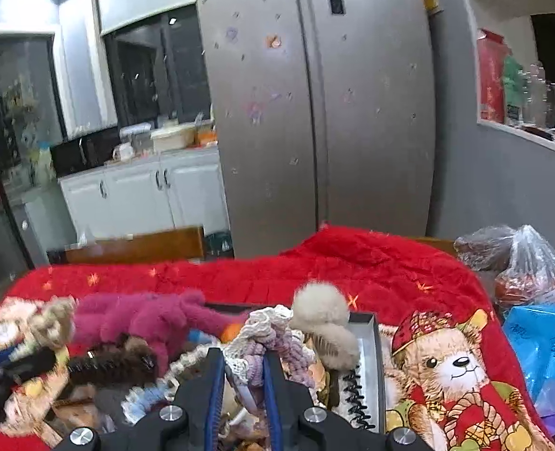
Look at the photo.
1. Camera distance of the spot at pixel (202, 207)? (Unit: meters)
The camera is 1.721 m from the spot at pixel (202, 207).
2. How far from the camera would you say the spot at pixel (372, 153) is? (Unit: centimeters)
Somewhere near 111.1 cm.
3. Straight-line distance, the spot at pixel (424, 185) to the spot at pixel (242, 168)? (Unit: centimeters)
roughly 76.5 cm
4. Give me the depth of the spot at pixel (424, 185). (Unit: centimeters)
Maybe 113.1 cm.
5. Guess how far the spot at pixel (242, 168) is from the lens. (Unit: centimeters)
119.4 cm.
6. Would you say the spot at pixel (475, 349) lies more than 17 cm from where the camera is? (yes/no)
yes
